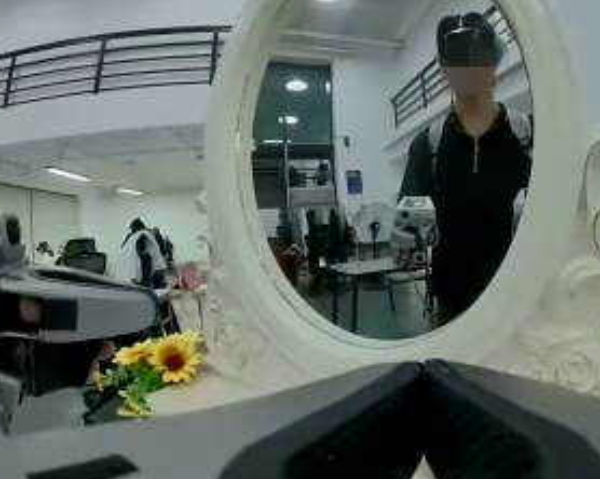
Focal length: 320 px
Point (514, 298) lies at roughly 0.264 m from the camera.
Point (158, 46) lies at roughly 3.945 m from the camera.
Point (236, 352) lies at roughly 0.561 m from the camera.
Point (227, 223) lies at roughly 0.539 m from the camera.
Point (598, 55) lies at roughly 0.206 m from the camera.
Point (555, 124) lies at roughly 0.221 m from the camera.
